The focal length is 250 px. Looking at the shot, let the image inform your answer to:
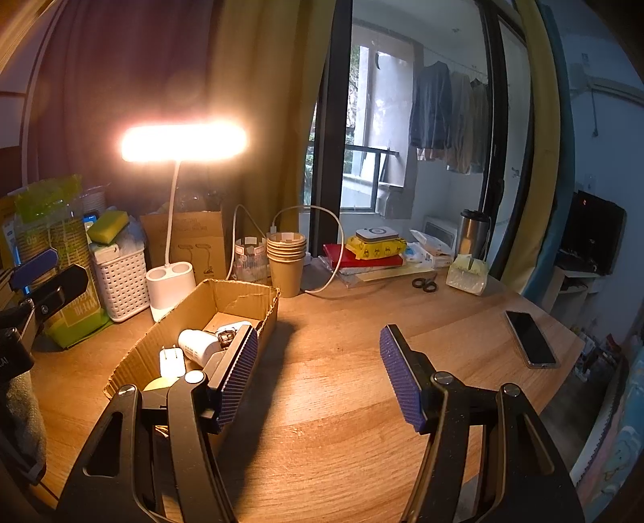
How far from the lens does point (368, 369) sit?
317 millimetres

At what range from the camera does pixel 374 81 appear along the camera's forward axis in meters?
2.05

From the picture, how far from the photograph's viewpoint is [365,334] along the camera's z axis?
0.39m

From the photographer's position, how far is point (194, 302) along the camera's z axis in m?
0.34

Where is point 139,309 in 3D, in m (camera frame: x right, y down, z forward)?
(-0.335, 0.086, 0.372)

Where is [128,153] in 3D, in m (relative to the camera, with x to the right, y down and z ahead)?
(-0.209, -0.121, 0.193)

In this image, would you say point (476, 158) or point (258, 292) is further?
point (476, 158)

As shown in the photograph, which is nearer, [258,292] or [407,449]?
[407,449]

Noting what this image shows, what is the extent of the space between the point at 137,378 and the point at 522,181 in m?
1.42

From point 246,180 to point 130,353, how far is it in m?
0.44

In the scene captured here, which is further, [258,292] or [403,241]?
[403,241]

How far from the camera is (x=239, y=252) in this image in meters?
0.43

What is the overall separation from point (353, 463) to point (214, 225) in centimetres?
41.1

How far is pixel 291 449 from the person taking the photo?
0.666 feet

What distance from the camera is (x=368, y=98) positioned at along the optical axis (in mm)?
2196

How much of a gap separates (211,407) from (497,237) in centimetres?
154.4

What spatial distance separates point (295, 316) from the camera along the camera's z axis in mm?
426
